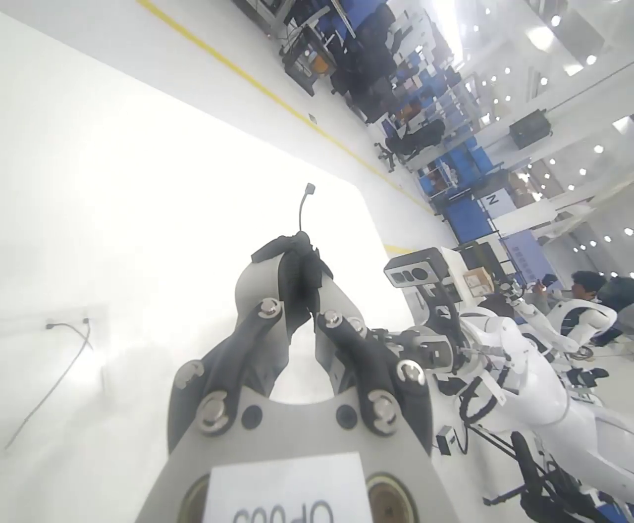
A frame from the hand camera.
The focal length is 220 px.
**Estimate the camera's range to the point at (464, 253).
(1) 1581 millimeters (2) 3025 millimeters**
2

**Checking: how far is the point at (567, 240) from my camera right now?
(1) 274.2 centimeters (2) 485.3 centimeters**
2

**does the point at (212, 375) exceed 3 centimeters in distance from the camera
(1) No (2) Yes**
2

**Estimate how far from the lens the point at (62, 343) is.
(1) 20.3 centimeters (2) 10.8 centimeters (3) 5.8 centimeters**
1

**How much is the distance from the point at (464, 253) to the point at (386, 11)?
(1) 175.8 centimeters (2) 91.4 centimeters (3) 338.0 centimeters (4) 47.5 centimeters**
3

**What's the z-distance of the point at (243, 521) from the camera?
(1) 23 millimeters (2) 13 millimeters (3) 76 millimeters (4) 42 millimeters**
4

